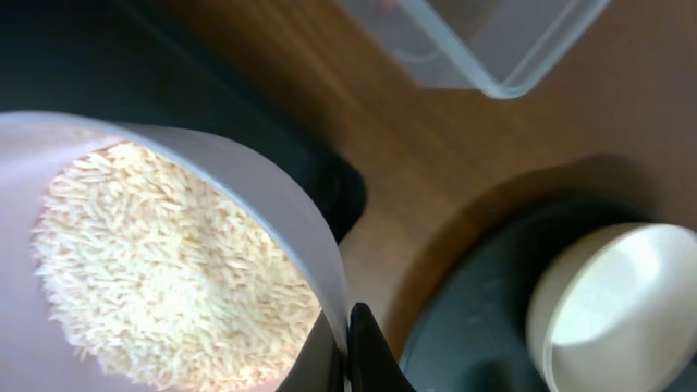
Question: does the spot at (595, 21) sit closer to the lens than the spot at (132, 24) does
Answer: No.

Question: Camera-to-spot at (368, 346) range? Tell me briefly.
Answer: Looks like 69 mm.

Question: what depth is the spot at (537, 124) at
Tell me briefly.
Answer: Maybe 316 mm.

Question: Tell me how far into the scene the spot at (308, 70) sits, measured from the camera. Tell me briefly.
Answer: Around 252 mm.

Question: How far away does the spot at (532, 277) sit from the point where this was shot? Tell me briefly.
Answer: 351 mm or so.

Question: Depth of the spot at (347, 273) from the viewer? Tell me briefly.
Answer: Somewhere near 298 mm.

